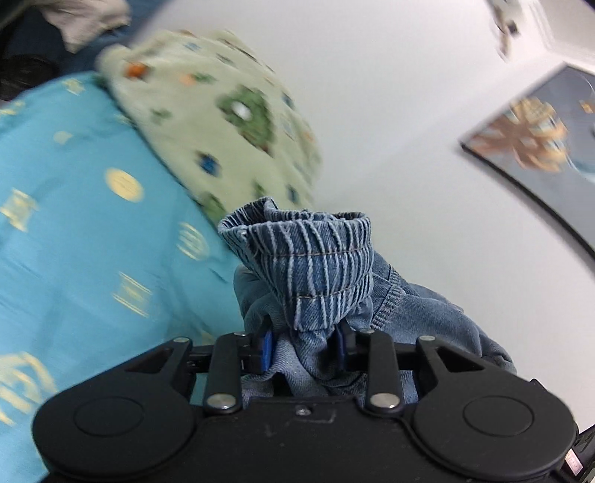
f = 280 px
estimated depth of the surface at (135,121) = 444 millimetres.
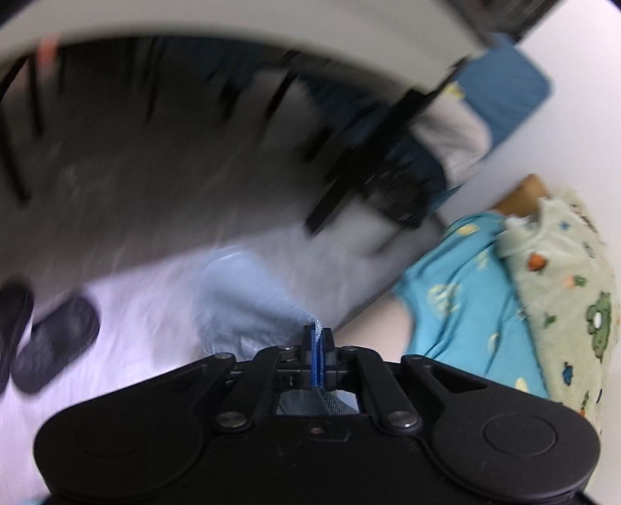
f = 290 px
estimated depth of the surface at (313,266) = 819 millimetres.
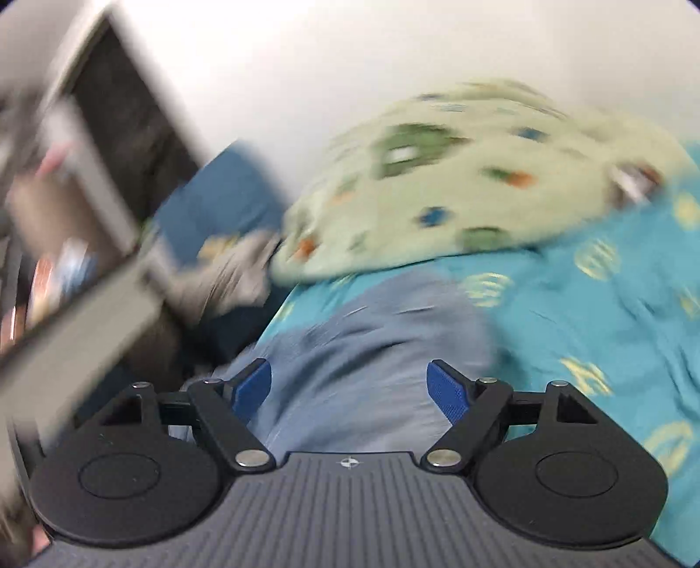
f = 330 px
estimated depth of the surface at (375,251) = 591 millimetres.
